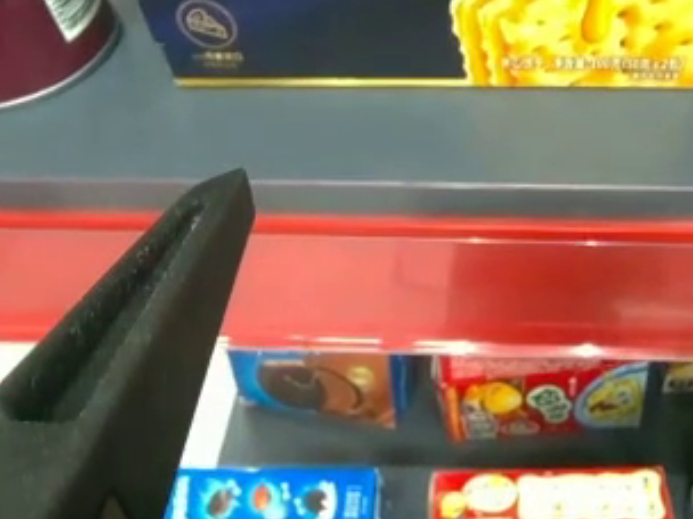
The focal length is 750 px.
What's the camera depth reading for the point at (436, 126)? Say it as you would aloud. Answer: Twenty-two centimetres.
Tell me the distance between the point at (436, 126) and the point at (165, 376). Say it as you would aloud. Answer: Fourteen centimetres.
distance camera the point at (470, 144)
Say it as you would aloud. Answer: Twenty-one centimetres.
What distance is the point at (466, 440) from the camera at? Say it as you would aloud. Answer: Fifty-eight centimetres.
Checking: how far is the point at (621, 171) from my camera right now? Say it as you would aloud. Answer: Twenty centimetres.
What distance separates the point at (192, 342) from the camera? Say it as you would aloud. Answer: Eleven centimetres.
